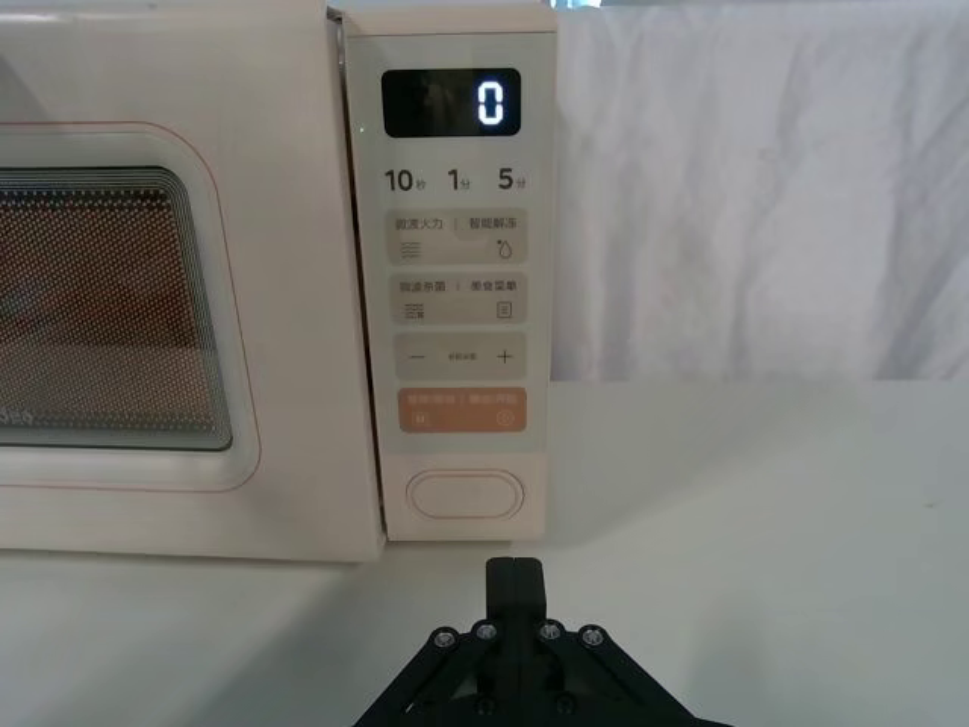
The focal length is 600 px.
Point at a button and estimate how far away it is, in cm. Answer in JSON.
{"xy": [465, 494], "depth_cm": 29.0}
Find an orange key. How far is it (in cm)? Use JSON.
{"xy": [462, 409], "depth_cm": 27.2}
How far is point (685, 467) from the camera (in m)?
0.39
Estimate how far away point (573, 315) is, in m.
0.58
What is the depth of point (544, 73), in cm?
21.9
